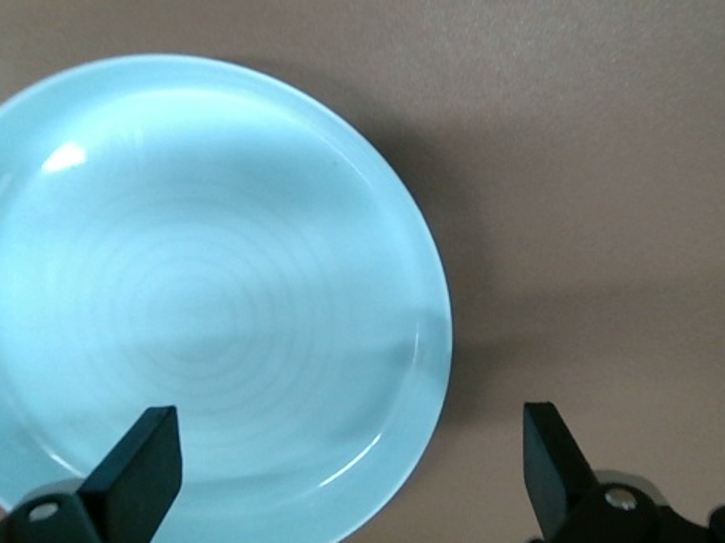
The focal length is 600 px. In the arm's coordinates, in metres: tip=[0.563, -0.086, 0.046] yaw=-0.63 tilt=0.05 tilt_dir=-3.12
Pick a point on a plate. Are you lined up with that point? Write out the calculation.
Plate: at (162, 229)
Going straight down, the gripper lands at: (366, 344)
Error right in the picture ≈ -0.071 m
Error up in the picture ≈ 0.042 m
Picture right, in the arm's axes = (cos(yaw), sin(yaw)) = (cos(-0.63), sin(-0.63)) = (0.808, -0.589)
Picture up, in the arm's axes = (-sin(yaw), cos(yaw)) = (0.589, 0.808)
Move = error right × picture right + error up × picture up = -0.071 × (0.808, -0.589) + 0.042 × (0.589, 0.808) = (-0.033, 0.076) m
Goal = tip + move = (0.563, -0.086) + (-0.033, 0.076) = (0.530, -0.010) m
Length of the move = √((-0.033)² + 0.076²) = 0.083 m
Lined up (within 0.02 m)? 0.083 ≥ 0.02, so no
